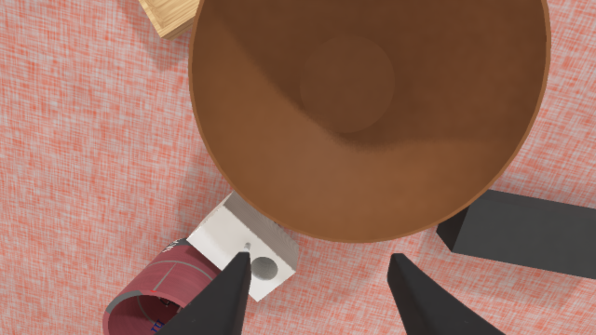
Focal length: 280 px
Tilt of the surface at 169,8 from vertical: 90°
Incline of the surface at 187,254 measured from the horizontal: 88°
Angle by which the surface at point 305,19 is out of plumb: 46°
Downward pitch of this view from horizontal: 73°
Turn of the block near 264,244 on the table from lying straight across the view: 46°
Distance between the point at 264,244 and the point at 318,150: 3 in
